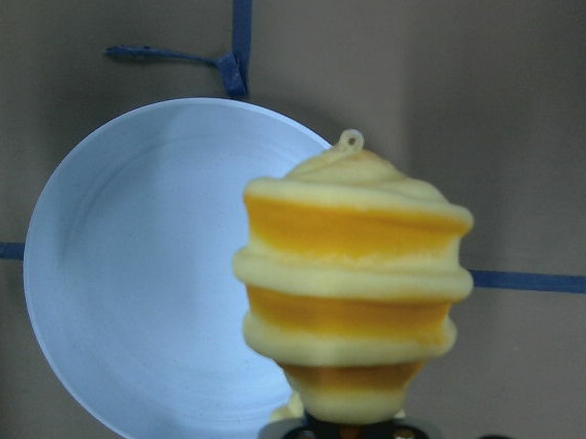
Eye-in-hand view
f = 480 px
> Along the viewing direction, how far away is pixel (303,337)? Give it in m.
Roughly 0.105 m from the viewpoint.
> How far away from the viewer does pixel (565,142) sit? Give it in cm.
24.7 cm.
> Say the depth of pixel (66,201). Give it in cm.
25.7 cm.
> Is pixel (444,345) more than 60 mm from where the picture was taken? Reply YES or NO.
YES
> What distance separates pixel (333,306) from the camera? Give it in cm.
About 10.3 cm from the camera.
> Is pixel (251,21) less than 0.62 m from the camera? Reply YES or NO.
YES
